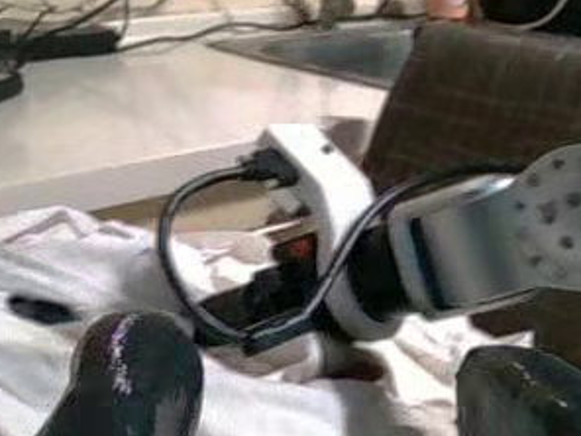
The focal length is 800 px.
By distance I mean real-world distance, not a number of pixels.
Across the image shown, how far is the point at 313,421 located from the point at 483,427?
0.238 metres

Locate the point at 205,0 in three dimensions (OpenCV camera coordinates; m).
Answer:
(-0.129, -0.320, 1.207)

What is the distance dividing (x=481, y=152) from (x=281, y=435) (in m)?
0.401

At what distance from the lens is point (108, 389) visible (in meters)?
0.079

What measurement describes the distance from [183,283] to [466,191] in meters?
0.137

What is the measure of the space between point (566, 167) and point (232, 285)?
17.4 cm

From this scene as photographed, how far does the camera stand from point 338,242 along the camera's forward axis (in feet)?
1.177

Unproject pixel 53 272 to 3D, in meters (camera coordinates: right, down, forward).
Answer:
(-0.122, 0.028, 0.406)

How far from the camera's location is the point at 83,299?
0.394m

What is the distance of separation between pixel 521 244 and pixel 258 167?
0.420ft

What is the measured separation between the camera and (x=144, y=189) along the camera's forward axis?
66.2cm

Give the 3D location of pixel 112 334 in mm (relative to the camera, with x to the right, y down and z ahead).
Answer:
(-21, 14, 94)

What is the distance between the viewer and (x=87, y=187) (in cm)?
62.5

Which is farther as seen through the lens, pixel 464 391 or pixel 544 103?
pixel 544 103

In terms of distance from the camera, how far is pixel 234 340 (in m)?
0.352

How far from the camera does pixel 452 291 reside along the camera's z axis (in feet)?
1.139

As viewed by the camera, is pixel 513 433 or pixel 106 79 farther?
pixel 106 79

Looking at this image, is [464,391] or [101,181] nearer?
[464,391]

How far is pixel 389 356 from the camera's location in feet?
1.266

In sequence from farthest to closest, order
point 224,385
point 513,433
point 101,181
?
1. point 101,181
2. point 224,385
3. point 513,433

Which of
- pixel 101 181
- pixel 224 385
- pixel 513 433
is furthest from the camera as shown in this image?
pixel 101 181

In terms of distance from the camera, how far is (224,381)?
33.6 cm

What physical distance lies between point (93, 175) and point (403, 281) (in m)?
0.348
